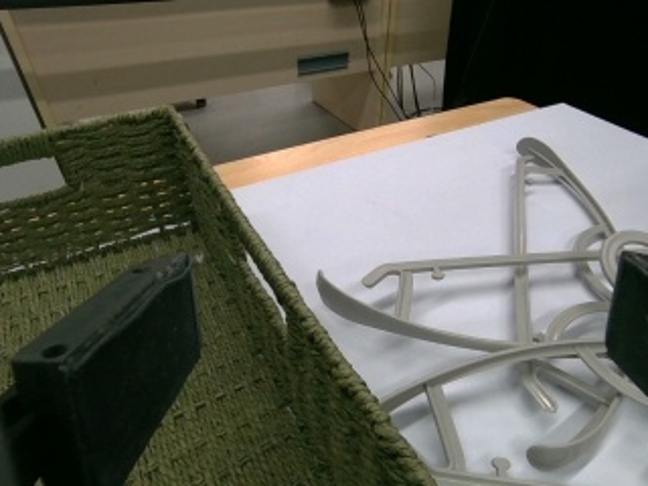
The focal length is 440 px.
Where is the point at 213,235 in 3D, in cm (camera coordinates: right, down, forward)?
(-8.2, -0.5, 33.6)

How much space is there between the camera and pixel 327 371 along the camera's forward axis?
0.562 ft

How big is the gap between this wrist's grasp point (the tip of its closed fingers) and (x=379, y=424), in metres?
0.060

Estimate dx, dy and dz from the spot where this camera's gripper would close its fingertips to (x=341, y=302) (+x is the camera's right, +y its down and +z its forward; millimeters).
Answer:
(-5, 35, 204)

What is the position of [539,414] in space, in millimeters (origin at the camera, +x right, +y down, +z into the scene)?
(138, 110, 270)

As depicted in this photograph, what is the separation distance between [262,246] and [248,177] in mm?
329

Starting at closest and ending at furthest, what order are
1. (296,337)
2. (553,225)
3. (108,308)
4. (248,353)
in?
1. (108,308)
2. (296,337)
3. (248,353)
4. (553,225)

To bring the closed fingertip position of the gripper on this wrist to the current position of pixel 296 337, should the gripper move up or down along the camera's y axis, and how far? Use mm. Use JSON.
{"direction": "down", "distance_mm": 35}

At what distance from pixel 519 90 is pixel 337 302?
1.280m

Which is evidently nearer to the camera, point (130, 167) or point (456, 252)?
point (130, 167)

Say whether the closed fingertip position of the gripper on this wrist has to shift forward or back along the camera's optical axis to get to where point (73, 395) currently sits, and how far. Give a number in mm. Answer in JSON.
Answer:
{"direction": "back", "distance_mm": 53}

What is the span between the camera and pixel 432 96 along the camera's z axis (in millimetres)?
2038

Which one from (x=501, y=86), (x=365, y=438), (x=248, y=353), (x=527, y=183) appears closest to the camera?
(x=365, y=438)

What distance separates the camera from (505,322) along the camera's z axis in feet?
1.078

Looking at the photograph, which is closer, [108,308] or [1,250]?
[108,308]

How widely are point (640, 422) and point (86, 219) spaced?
1.416 feet

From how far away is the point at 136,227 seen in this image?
0.395m

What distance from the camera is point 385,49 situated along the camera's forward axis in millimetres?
1672

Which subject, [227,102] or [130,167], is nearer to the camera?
[130,167]

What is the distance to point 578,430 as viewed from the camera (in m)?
0.261

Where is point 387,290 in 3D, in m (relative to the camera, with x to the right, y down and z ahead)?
(0.053, 0.039, 0.359)

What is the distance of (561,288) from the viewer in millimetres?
358

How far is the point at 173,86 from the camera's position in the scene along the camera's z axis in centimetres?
138.6

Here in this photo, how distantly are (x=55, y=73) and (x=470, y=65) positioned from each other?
4.007ft

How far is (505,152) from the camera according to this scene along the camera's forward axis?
550 millimetres

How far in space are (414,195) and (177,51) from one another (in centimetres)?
114.5

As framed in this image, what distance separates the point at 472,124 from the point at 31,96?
3.821 ft
